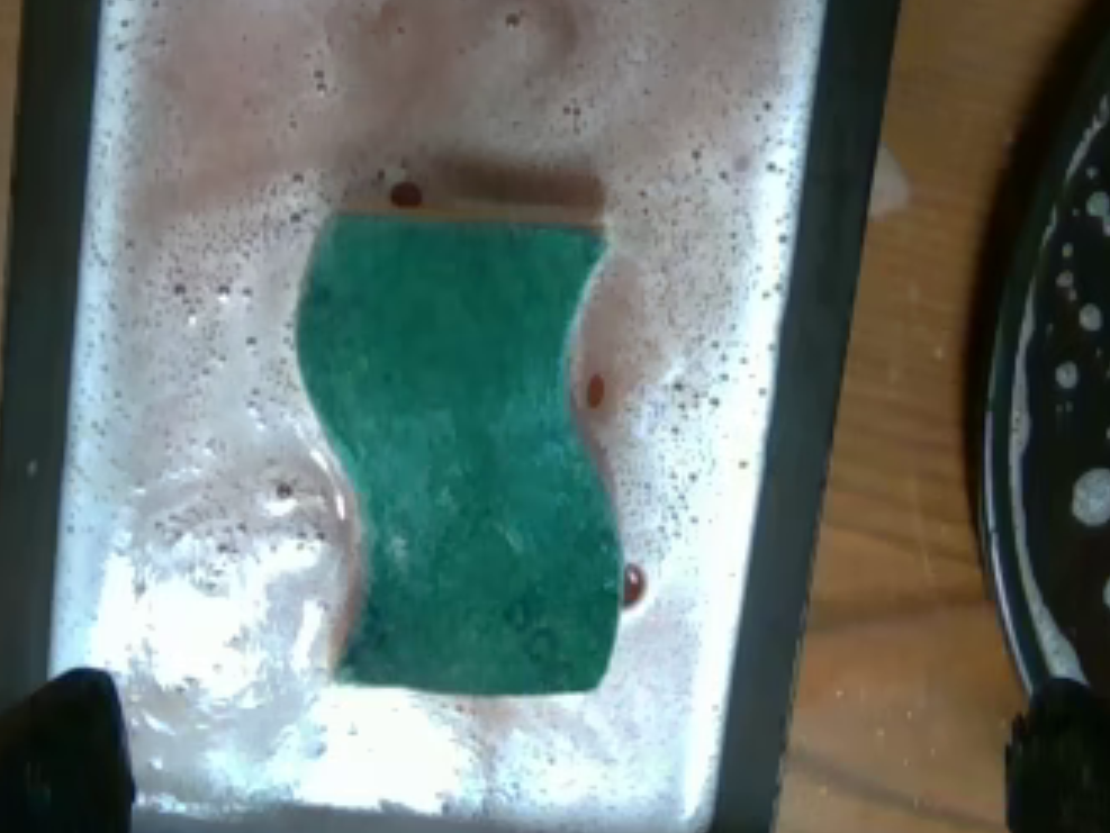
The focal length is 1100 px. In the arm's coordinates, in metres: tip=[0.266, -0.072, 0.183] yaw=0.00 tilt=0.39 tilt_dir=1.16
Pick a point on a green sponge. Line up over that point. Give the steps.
Green sponge: at (440, 298)
Going straight down, the gripper lands at: (458, 421)
Gap right in the picture ≈ -0.004 m
Gap up in the picture ≈ 0.028 m
Picture right, in the arm's axes = (cos(yaw), sin(yaw)) = (cos(0.00), sin(0.00)) = (1.000, 0.000)
Picture up, in the arm's axes = (-sin(yaw), cos(yaw)) = (0.000, 1.000)
Move = gap right · picture right + gap up · picture up = -0.004 · (1.000, 0.000) + 0.028 · (0.000, 1.000) = (-0.004, 0.028) m
New position = tip + move = (0.266, -0.072) + (-0.004, 0.028) = (0.262, -0.044) m
Distance to move = √((-0.004)² + 0.028²) = 0.028 m
Lined up before the move (within 0.02 m)? 0.028 ≥ 0.02, so no
